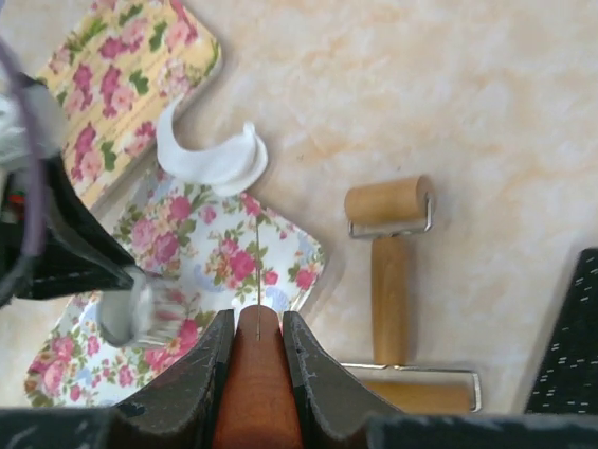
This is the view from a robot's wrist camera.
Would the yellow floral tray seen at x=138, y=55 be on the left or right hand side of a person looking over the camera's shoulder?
left

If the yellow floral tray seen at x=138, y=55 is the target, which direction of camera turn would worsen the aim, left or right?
right

